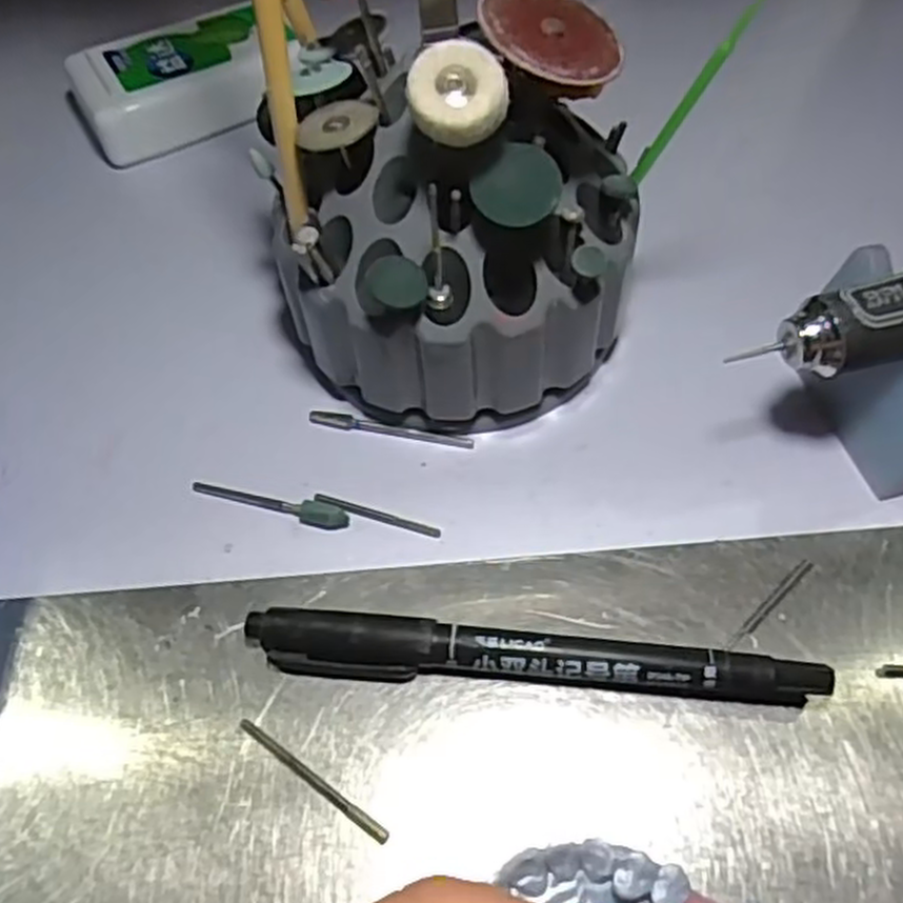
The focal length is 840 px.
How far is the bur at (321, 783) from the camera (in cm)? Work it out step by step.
Opposite edges: (241, 721), (387, 840)
Real size parallel to the image plane ~ 4.3 cm
Size in the image = sqrt((387 - 241)**2 + (840 - 721)**2) = 188 px
Depth = focal length * real size / size in the image = 840 * 4.3 / 188 = 19.2 cm
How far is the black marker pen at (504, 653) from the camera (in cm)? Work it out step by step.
Opposite edges: (247, 638), (834, 679)
Real size parallel to the image plane ~ 14.1 cm
Size in the image = sqrt((834 - 247)**2 + (679 - 638)**2) = 588 px
Depth = focal length * real size / size in the image = 840 * 14.1 / 588 = 20.1 cm
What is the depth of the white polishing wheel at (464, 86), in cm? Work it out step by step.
Opposite edges: (457, 39), (457, 147)
Real size parallel to the image plane ~ 2.4 cm
Size in the image = 147 - 39 = 108 px
Depth = focal length * real size / size in the image = 840 * 2.4 / 108 = 18.7 cm
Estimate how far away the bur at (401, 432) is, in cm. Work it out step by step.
Opposite edges: (308, 415), (474, 445)
Real size parallel to the image plane ~ 5.0 cm
Size in the image = sqrt((474 - 308)**2 + (445 - 415)**2) = 169 px
Depth = focal length * real size / size in the image = 840 * 5.0 / 169 = 24.9 cm
